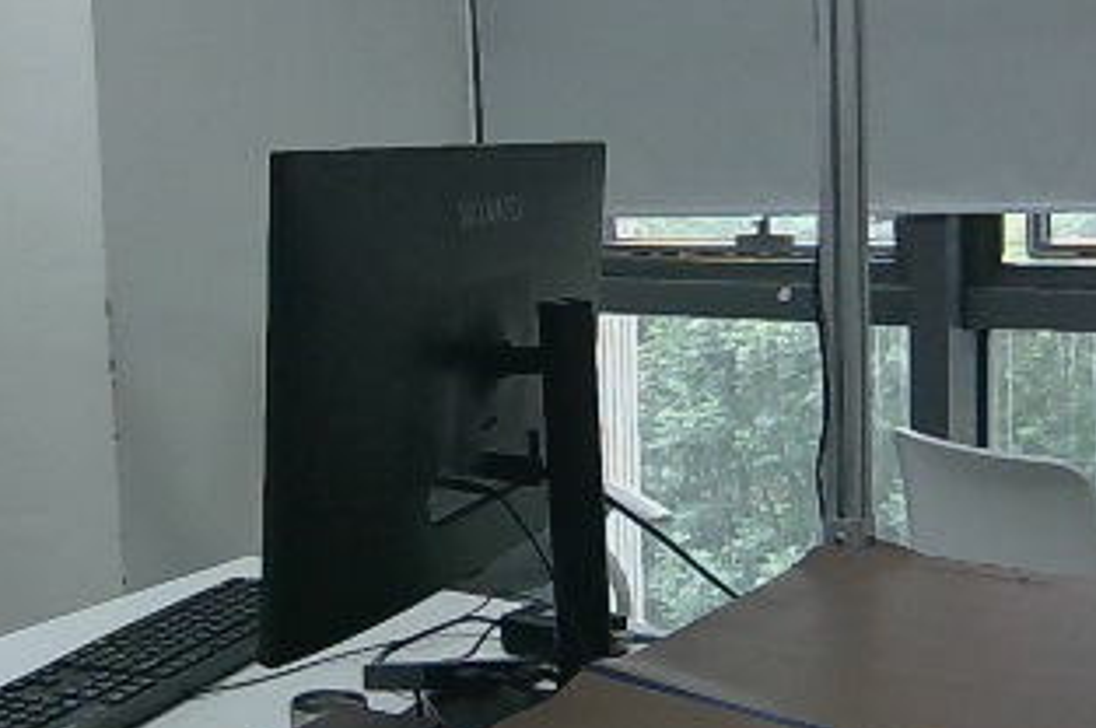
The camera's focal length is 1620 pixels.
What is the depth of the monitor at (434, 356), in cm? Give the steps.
Actual size ≈ 31.3 cm
Edges: (434, 148), (434, 589)
Size in pixels = 589 - 148 = 441 px
Depth = focal length · actual size / size in pixels = 1620 · 31.3 / 441 = 115.0 cm
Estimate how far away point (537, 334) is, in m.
1.157
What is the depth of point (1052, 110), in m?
2.388
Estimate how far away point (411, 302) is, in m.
1.091
